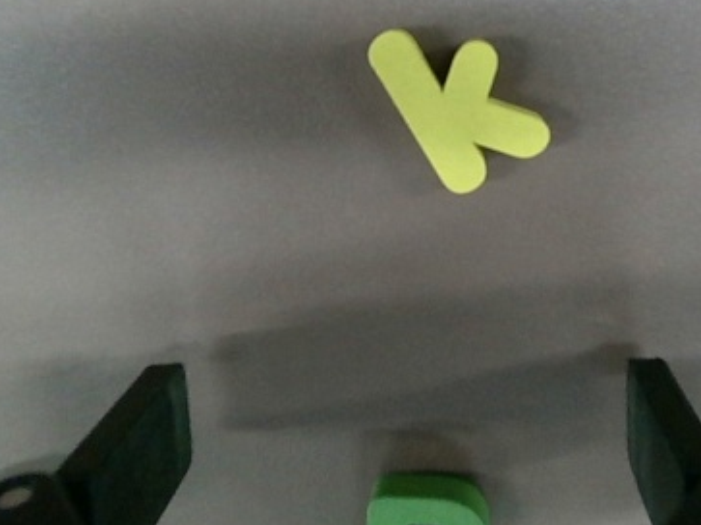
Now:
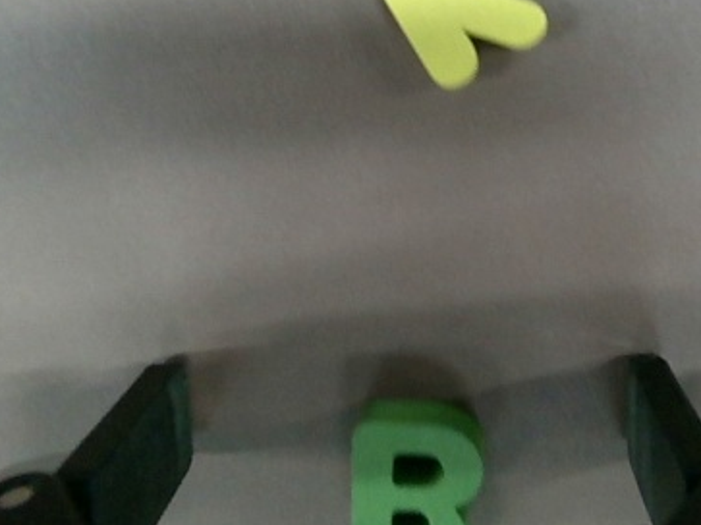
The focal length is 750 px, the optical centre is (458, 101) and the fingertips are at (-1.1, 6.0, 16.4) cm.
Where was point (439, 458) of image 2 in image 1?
out of view
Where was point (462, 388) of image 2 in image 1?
[468, 458]
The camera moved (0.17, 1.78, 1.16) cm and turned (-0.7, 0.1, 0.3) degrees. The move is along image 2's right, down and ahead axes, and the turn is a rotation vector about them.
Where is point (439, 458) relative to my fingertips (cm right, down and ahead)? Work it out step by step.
Same point in image 1: out of view, so can't triangulate
Depth ≈ 13.8 cm
Right of the camera = (x − centre x) × depth ÷ focal length = (439 − 458) × 13.8 ÷ 750 = -0.3 cm
Down from the camera = (y − centre y) × depth ÷ focal length = (458 − 101) × 13.8 ÷ 750 = 6.6 cm
From the fingertips = (right, down, depth) − fingertips = (-0.3, 6.6, 13.8) − (-1.1, 6.0, 16.4) = (0.8, 0.6, -2.6) cm
Between the fingers? maybe
